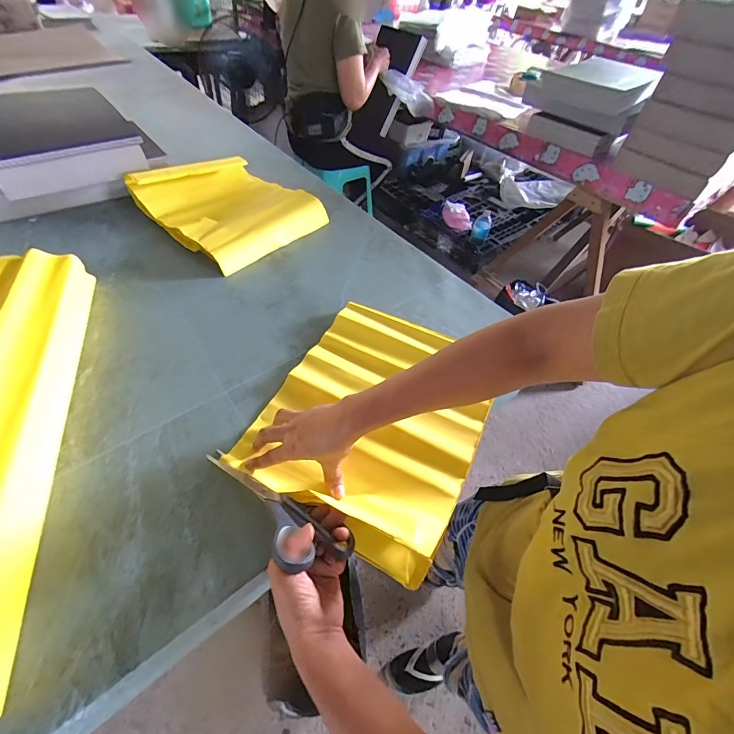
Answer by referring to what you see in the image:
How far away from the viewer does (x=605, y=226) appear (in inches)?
69.75

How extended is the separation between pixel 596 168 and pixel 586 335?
1358mm

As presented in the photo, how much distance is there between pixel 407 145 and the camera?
2227 millimetres

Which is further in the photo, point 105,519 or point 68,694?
point 105,519

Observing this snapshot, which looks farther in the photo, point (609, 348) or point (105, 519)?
point (105, 519)

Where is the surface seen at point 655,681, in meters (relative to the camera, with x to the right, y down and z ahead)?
(0.150, 0.163, 0.186)

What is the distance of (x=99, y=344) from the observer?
0.551 m

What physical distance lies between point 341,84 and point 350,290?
50.36 inches

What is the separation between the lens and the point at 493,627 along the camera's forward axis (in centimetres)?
39.1

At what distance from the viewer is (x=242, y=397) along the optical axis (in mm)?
506

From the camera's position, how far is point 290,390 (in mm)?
506

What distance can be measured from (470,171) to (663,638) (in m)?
2.548

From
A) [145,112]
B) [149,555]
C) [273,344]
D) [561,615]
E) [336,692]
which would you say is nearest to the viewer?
[561,615]

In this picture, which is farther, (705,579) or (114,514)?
(114,514)

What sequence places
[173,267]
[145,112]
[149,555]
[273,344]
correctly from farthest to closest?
[145,112] → [173,267] → [273,344] → [149,555]

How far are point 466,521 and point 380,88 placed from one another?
178.9cm

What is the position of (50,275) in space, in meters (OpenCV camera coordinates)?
(-0.499, -0.144, 0.564)

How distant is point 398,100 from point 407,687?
213.3 cm

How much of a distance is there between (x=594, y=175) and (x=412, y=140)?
49.04 inches

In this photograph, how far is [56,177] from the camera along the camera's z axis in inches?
27.65

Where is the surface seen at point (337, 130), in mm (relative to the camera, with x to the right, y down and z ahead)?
(-122, -976, 1478)

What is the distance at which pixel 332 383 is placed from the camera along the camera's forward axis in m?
0.511

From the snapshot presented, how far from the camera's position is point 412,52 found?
5.570ft
